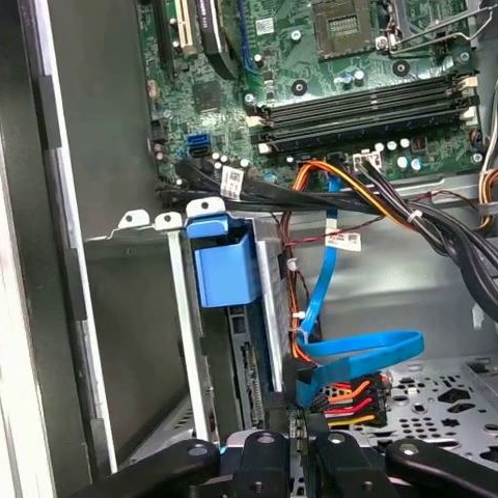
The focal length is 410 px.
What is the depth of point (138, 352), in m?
0.258
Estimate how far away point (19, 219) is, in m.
0.176
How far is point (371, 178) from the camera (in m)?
0.263
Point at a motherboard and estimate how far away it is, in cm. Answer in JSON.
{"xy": [264, 85], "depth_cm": 31.5}
